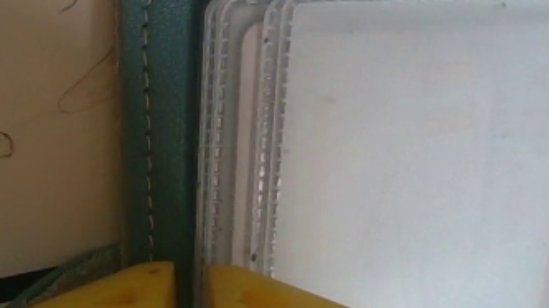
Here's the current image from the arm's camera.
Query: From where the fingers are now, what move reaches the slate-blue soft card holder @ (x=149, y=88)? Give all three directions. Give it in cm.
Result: 0.6 to the left / 3.0 up / 0.8 forward
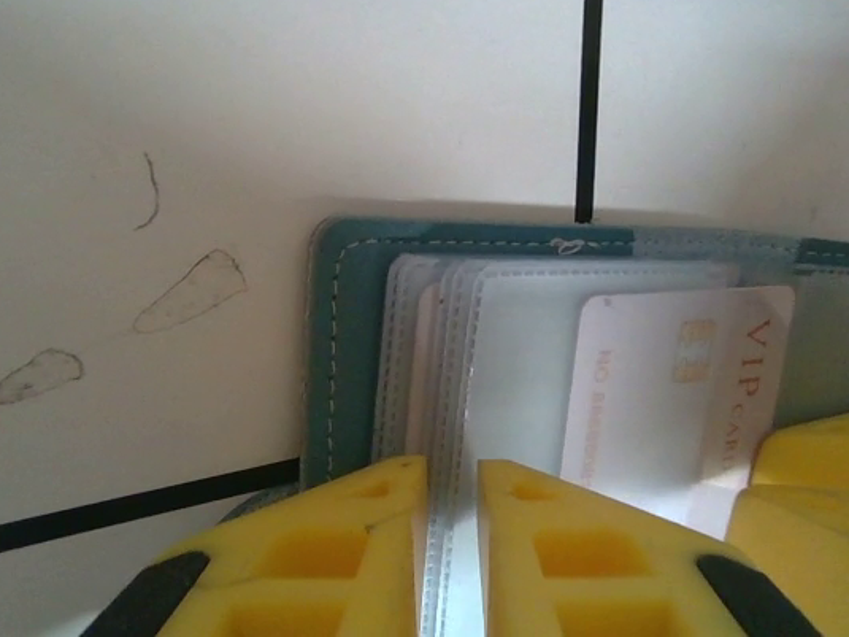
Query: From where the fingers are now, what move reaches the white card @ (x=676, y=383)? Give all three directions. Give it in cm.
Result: 3.9 to the right / 0.4 up / 2.0 forward
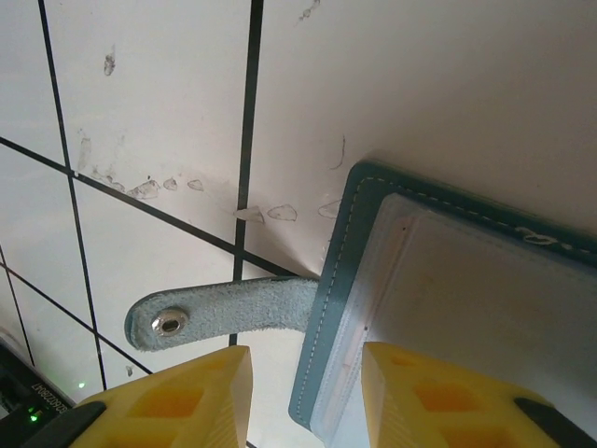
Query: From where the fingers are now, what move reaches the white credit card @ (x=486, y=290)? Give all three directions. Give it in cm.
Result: 4.0 to the right / 2.3 up / 0.1 back
